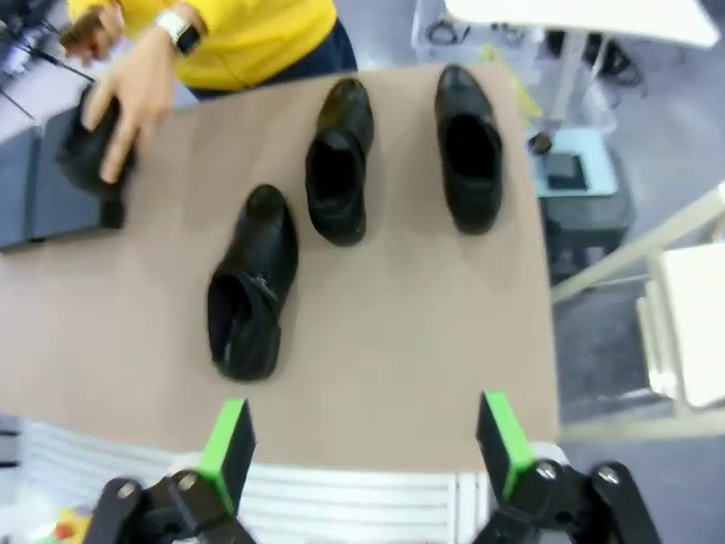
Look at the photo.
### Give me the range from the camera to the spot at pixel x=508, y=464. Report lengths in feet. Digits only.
0.3

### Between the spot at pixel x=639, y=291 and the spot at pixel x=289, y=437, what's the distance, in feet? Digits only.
4.4

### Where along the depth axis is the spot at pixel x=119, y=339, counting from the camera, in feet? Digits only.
2.0

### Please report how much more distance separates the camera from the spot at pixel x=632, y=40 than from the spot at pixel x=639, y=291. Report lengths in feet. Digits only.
0.9

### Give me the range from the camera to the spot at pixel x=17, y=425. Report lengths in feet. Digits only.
5.2

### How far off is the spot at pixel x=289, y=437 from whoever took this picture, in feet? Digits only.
1.7

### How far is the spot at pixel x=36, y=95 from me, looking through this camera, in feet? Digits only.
7.4

